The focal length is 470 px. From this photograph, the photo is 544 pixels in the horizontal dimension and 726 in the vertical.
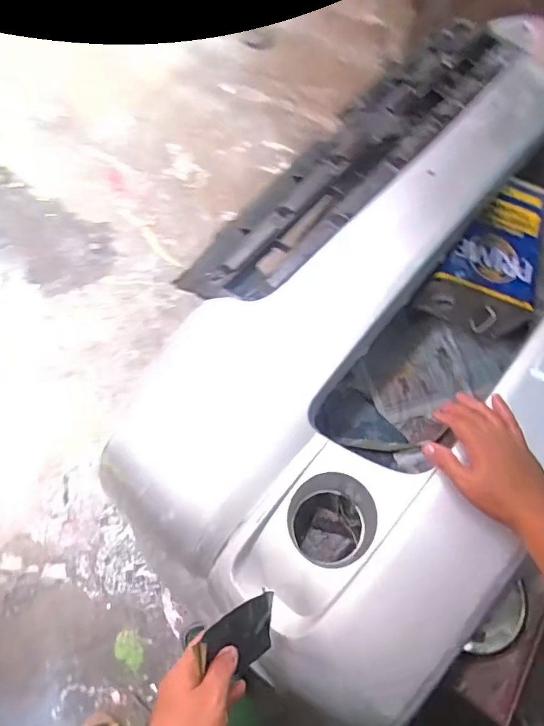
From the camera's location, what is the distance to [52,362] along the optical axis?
1606mm

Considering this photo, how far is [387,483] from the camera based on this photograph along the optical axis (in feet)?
1.94

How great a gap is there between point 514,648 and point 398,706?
21.9 cm

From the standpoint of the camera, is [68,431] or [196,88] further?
[196,88]

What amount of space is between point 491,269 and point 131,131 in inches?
71.72

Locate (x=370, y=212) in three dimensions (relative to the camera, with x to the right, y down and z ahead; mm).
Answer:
(154, -235, 740)

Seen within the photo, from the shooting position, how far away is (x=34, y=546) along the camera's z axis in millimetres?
1361

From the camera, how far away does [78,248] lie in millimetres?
1742

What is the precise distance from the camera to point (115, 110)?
2117 mm

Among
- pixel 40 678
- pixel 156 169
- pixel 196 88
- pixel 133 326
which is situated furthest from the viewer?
pixel 196 88

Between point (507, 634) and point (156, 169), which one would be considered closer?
point (507, 634)

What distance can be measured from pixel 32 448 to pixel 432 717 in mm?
1311

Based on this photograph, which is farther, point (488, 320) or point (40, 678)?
point (40, 678)

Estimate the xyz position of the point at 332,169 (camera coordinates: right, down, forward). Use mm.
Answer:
(108, -345, 846)

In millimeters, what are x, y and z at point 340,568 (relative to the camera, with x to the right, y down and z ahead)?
(83, 250, 577)

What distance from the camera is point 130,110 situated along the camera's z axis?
6.900 ft

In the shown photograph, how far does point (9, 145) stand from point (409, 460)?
194.4 centimetres

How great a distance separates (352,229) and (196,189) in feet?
4.13

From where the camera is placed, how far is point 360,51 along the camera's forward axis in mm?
2199

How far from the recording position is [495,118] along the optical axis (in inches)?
33.83

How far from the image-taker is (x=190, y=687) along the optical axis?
40.4 centimetres

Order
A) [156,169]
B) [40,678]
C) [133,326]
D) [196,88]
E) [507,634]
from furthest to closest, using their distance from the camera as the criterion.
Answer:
[196,88]
[156,169]
[133,326]
[40,678]
[507,634]

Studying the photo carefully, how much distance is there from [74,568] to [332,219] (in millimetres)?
1176
